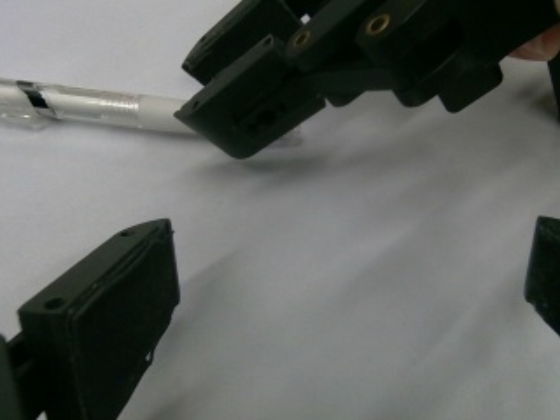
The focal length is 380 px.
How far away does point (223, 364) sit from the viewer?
103mm

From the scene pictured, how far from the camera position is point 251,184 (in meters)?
0.129

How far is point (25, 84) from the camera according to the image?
0.135 metres

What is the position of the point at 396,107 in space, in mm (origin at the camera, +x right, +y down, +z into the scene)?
(46, -40, 145)

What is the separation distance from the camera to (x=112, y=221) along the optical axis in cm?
12.3

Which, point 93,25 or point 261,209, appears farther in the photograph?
point 93,25

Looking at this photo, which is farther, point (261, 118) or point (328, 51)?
point (261, 118)

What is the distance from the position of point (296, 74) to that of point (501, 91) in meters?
0.102

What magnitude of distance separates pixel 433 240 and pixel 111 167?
0.110 meters

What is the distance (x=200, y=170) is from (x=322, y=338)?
0.068 meters

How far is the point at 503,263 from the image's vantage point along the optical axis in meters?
0.115

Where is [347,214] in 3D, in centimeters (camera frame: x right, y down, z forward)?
(2.2, 0.1, 12.4)

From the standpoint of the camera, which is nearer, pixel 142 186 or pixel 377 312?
pixel 377 312

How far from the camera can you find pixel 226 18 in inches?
4.97

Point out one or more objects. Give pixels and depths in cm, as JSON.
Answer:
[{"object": "pen", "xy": [70, 104], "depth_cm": 13.4}]

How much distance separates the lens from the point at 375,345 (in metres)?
0.105

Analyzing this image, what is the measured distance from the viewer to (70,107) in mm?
135

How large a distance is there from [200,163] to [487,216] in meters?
0.099
